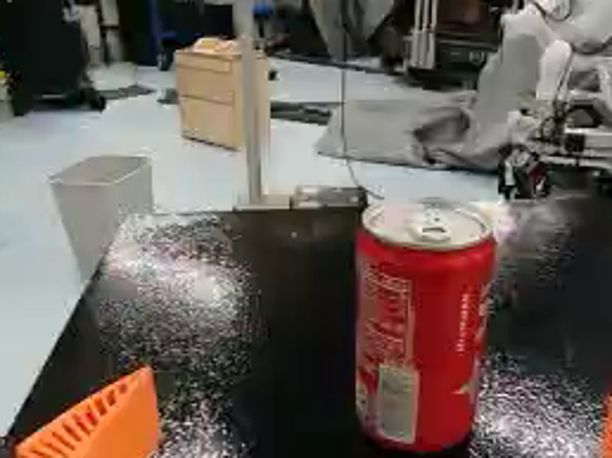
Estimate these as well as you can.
- camera proximity the point at (511,331) vs the point at (461,406): the point at (461,406)
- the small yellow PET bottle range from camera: not in frame
- the red can camera depth: 22.2 cm
